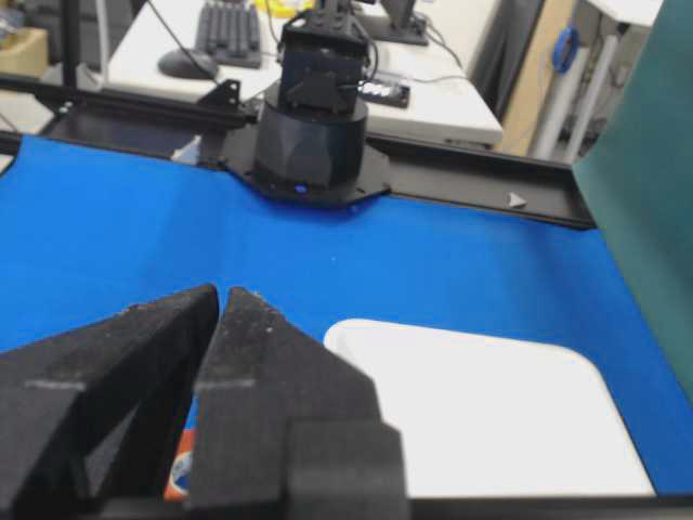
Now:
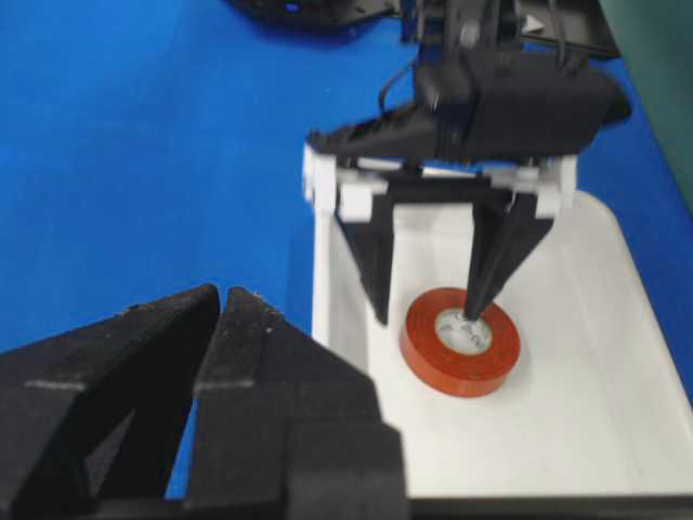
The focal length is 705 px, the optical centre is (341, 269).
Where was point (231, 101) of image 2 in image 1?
[247, 269]
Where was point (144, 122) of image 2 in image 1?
[170, 289]
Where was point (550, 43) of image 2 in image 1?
[531, 215]
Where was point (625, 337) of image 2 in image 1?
[617, 481]
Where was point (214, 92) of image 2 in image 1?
[233, 262]
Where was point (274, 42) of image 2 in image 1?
[286, 219]
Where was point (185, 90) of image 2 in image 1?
[207, 260]
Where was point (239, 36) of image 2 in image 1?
[255, 213]
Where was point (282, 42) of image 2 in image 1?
[292, 219]
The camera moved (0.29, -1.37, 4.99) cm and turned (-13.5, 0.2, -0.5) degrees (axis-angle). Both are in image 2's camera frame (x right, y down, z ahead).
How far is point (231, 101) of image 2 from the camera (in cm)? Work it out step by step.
Match in image 1: (247, 269)
Lens distortion: small
Without the rotation = (247, 269) rotated by (13.5, -0.2, 0.5) degrees = (243, 99)
Shift in x = 243 - 231 = 12 px
Pixels from centre = 243 - 341 = -98 px
Depth = (focal length * move right - pixels from centre * move ahead) / shift = (705 * 0.29 - (-98) * 4.99) / 12 = (204.45 - (-489.02)) / 12 = 693.47 / 12 = 57.8 cm
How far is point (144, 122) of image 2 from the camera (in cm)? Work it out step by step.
Match in image 1: (170, 289)
Lens distortion: small
Without the rotation = (170, 289) rotated by (13.5, -0.2, 0.5) degrees = (164, 119)
Shift in x = 164 - 144 = 20 px
Pixels from centre = 164 - 341 = -177 px
Depth = (focal length * move right - pixels from centre * move ahead) / shift = (705 * 0.29 - (-177) * 4.99) / 20 = (204.45 - (-883.23)) / 20 = 1087.68 / 20 = 54.4 cm
